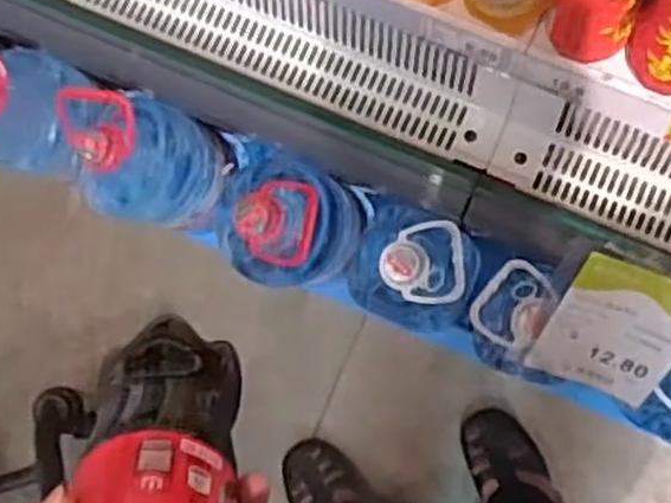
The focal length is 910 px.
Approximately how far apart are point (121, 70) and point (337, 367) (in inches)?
19.42

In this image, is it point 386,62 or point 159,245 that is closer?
point 386,62

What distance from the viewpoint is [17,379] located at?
4.448 ft

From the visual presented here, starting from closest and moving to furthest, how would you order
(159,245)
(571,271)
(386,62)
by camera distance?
(571,271) < (386,62) < (159,245)

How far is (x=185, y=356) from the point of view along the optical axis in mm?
486

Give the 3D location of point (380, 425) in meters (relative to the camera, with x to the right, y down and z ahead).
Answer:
(0.066, 0.239, 1.264)

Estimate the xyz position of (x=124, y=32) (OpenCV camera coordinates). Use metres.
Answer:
(-0.255, -0.271, 1.154)

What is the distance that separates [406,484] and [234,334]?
1.070 feet

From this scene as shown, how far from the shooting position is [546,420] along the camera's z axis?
1223 mm

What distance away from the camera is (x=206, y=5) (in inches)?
42.39

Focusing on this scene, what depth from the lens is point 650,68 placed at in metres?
0.804

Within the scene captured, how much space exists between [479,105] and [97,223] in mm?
605

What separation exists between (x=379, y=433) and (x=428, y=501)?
0.370 feet

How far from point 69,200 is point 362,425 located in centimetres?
51.4

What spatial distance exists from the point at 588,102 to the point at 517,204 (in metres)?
0.132

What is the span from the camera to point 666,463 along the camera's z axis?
1.197 m

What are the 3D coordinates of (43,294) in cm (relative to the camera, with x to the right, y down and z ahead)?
(-40.3, 5.8, 134.3)

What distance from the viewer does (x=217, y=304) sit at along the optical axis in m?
1.335

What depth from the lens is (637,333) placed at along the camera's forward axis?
2.966ft

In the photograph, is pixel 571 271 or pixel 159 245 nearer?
pixel 571 271

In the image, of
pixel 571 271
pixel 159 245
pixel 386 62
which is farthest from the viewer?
pixel 159 245

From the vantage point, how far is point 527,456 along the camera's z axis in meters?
1.222
